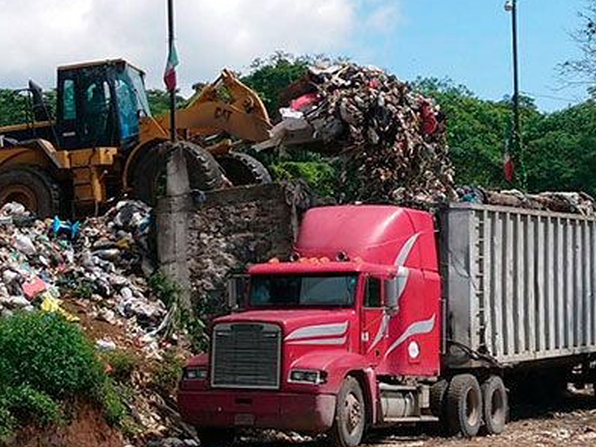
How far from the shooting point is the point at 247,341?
13312mm

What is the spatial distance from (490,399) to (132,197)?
8037 mm

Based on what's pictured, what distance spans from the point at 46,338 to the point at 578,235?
8686 mm

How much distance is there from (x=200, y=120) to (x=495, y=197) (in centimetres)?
536

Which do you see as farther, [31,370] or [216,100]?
[216,100]

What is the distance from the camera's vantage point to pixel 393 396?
14486 millimetres

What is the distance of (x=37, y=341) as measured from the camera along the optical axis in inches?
571

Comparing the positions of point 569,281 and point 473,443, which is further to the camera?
point 569,281

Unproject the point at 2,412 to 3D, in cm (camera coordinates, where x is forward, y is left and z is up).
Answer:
(1396, 340, -218)

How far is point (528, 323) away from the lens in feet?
56.7

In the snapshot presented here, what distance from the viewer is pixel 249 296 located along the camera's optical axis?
47.6 ft

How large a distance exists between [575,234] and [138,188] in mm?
7429

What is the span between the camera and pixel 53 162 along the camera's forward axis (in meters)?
21.7

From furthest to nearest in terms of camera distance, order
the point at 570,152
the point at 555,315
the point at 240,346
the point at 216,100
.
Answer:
the point at 570,152, the point at 216,100, the point at 555,315, the point at 240,346

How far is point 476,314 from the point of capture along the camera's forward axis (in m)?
15.9

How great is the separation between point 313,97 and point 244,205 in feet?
6.59

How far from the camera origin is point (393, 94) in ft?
62.5

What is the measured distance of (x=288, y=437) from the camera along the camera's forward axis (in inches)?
615

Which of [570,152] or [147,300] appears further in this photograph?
[570,152]

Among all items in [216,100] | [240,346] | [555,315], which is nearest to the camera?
[240,346]

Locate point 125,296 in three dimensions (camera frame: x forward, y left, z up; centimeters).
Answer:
(1905, 271, -114)

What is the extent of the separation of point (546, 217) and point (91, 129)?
851 cm

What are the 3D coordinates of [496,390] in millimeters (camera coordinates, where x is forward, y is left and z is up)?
(16463, -2655, -2231)
